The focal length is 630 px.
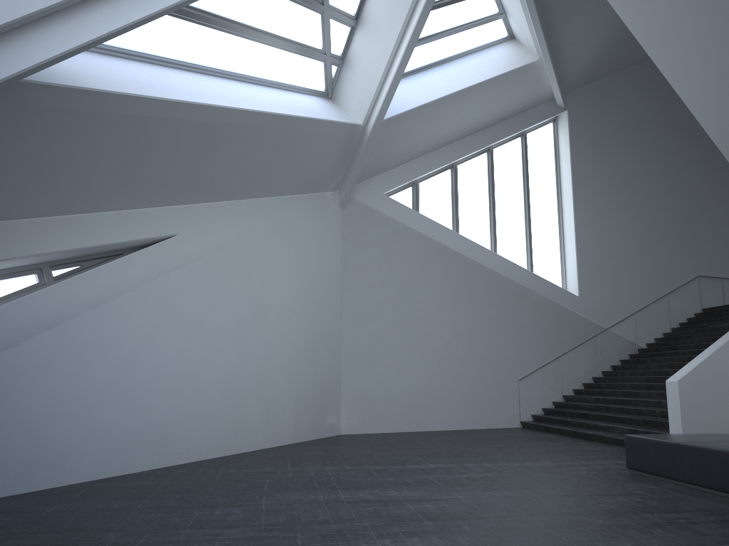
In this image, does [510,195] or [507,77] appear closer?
[507,77]

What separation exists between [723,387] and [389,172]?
9188mm

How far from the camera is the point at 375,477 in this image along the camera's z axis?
333 inches

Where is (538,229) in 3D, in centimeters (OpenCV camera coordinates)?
(530, -131, 1924)

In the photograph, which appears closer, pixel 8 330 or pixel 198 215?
pixel 8 330

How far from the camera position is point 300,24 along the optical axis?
461 inches

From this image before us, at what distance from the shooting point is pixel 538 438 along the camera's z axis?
1398 cm

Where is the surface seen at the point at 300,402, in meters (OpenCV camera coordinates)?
(-1.36, 2.75, 13.37)

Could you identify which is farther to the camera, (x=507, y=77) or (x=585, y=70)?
(x=585, y=70)

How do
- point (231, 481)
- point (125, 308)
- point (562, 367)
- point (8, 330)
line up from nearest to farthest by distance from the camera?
point (8, 330), point (231, 481), point (125, 308), point (562, 367)

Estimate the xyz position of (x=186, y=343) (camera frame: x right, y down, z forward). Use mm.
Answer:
(-2867, 1139, 10151)

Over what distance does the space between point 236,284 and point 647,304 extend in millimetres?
13927

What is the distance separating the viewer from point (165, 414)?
9604 mm

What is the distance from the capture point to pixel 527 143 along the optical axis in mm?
19513

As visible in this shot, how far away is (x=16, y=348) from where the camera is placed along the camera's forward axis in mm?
7387

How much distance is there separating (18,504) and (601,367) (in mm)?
15987

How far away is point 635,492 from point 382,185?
10.8 m

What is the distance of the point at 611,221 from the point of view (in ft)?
64.6

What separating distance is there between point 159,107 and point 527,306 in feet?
40.4

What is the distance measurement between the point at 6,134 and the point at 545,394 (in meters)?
14.8

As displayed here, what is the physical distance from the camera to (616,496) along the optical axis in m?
7.04

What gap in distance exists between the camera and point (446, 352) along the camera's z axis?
16543 millimetres

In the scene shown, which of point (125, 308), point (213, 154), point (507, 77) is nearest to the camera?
point (125, 308)
